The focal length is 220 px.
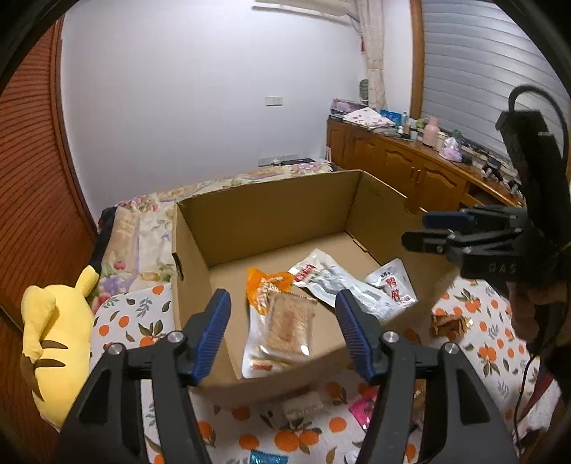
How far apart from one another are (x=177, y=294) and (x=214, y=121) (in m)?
1.876

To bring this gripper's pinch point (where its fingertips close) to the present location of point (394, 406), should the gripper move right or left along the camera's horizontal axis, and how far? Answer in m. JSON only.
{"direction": "right", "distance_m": 0.031}

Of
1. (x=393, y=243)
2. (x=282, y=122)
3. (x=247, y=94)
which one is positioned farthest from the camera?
(x=282, y=122)

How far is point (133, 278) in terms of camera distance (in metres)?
0.586

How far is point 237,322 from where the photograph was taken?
0.263 m

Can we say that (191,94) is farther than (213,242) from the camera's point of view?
Yes

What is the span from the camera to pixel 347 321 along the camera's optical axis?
0.302 ft

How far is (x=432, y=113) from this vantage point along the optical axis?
1305 mm

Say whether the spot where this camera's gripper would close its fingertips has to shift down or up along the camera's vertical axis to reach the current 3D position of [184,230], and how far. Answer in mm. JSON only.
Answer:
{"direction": "up", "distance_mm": 43}

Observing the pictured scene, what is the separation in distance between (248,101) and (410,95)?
1.442 m

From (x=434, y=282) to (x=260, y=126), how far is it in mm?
1956

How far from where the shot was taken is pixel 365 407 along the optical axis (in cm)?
16.7

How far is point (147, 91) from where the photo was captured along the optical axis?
1.212 meters

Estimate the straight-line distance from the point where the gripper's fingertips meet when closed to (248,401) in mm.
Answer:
120

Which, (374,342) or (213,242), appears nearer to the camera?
(374,342)

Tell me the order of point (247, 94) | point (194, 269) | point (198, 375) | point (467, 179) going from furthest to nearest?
point (247, 94) → point (467, 179) → point (194, 269) → point (198, 375)

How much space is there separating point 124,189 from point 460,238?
7.260 feet

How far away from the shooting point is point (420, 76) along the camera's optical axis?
1.206 m

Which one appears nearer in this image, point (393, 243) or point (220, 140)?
point (393, 243)

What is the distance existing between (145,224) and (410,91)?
217.7 cm

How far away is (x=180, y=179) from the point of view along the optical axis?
180.0 centimetres

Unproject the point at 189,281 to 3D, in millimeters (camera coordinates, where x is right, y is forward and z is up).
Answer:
(-92, 198, -44)

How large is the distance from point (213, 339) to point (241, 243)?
257mm

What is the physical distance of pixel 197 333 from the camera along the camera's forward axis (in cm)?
7.6

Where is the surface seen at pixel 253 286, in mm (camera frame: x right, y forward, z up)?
(-40, 285, -66)

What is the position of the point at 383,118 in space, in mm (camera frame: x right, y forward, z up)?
(856, 1551, 1020)

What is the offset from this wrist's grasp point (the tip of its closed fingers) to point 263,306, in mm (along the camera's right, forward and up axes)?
(-25, 130, -51)
